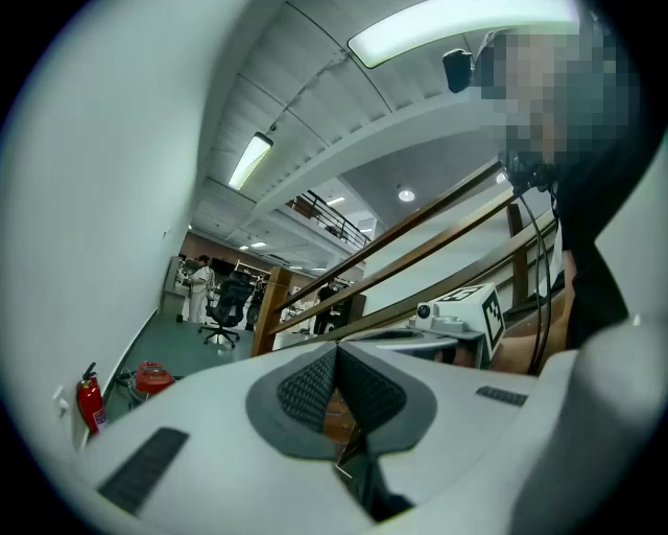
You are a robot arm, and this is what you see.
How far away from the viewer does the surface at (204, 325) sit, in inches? About 86.0 inches.
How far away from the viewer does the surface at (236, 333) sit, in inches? About 91.3 inches.
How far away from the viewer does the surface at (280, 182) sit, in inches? About 87.0 inches.
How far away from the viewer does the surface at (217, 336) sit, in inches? About 83.0 inches.
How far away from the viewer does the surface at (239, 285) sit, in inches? About 82.7 inches.
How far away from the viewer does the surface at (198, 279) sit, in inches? About 95.9 inches.
